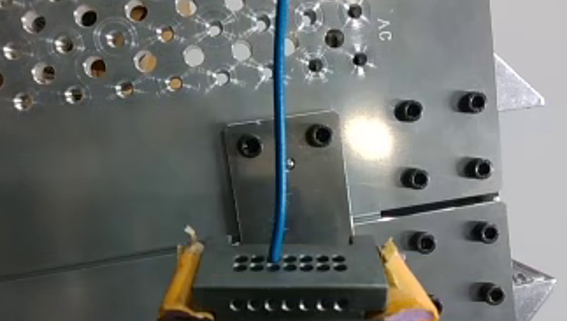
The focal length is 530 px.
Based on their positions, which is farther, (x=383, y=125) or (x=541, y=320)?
(x=541, y=320)

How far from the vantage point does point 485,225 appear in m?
0.241

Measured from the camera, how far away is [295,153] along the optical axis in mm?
226

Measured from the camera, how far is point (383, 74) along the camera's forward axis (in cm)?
23.4

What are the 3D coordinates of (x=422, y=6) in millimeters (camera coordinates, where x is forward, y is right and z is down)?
(235, 60, -67)

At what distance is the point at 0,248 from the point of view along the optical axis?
8.49 inches

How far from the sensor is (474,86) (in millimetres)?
240

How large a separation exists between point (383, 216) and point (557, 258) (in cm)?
12.4

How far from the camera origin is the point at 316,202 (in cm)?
22.8

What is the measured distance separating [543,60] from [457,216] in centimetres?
10.2

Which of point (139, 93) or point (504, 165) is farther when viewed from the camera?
point (504, 165)

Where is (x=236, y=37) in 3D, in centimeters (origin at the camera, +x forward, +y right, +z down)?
(22.4, -2.0, -5.1)

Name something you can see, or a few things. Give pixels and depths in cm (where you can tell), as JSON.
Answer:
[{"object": "blue cable", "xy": [281, 123]}, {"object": "connector", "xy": [290, 285]}, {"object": "small black plate", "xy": [306, 197], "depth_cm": 22.8}]

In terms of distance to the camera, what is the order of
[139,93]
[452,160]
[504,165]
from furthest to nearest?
1. [504,165]
2. [452,160]
3. [139,93]

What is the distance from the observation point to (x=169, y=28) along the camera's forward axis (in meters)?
0.221

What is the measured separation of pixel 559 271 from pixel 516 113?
94 mm

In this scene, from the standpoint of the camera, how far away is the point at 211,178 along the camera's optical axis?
22.6cm

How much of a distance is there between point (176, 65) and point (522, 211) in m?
0.198
